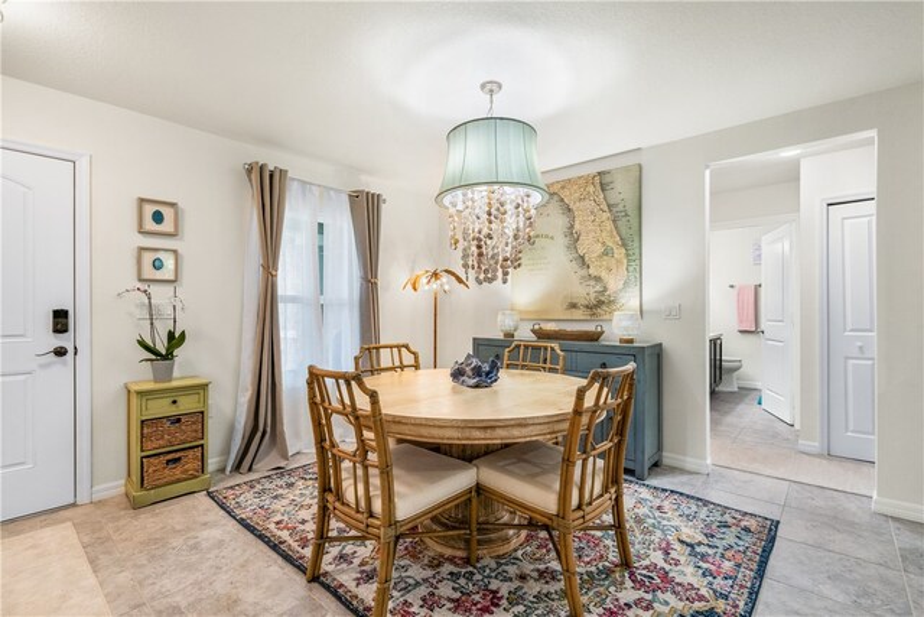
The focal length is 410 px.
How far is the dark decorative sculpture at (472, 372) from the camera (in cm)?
222.3
